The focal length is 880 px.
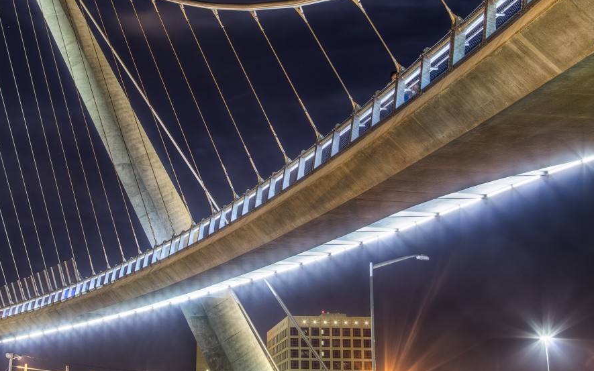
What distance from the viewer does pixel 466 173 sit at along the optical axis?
833 inches

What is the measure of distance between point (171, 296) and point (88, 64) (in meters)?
11.5

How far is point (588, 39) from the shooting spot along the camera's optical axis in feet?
44.3

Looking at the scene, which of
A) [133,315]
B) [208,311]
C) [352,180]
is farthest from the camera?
[133,315]

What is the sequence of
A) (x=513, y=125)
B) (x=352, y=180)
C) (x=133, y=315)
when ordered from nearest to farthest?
(x=513, y=125)
(x=352, y=180)
(x=133, y=315)

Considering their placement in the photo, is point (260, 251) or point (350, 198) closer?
point (350, 198)

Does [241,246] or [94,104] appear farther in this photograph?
[94,104]

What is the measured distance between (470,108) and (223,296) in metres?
22.4

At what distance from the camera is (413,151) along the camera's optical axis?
795 inches

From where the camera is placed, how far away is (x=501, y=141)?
1856 cm

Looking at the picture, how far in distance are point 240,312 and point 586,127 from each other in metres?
22.9

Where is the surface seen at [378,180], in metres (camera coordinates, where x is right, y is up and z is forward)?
(2.03, 0.15, 22.28)

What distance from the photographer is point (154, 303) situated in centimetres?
4118

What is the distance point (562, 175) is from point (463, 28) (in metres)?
5.68

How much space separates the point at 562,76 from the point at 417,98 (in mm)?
4479

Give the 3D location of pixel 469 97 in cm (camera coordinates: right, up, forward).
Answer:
(334, 172, 1717)

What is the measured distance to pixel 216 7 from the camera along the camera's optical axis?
118 feet

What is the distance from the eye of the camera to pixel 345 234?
28.3 metres

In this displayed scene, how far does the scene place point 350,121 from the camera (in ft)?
76.2

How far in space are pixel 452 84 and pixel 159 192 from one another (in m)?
23.6

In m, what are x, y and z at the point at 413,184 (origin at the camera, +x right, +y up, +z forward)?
(2.91, 0.05, 22.25)

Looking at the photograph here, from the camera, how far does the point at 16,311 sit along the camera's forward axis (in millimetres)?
57035

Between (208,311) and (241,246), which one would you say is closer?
(241,246)
